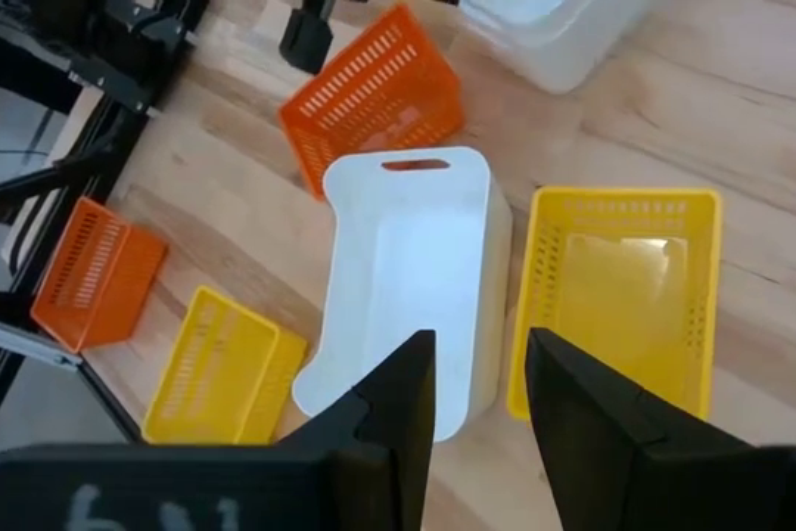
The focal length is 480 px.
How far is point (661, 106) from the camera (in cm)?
36.1
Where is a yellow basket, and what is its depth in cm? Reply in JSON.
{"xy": [624, 244], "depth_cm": 35.4}
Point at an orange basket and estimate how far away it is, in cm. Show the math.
Location: (115, 264)
Edge pixels: (69, 349), (123, 221)
Size in the image = √((123 - 69)² + (349 - 221)²) = 139 px
Physical size ≈ 15.5 cm
Distance = focal length · physical size / size in the image = 480 · 15.5 / 139 = 53.5 cm
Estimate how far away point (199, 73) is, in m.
0.613
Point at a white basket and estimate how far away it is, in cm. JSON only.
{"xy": [423, 219], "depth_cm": 43.0}
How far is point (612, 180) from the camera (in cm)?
36.7
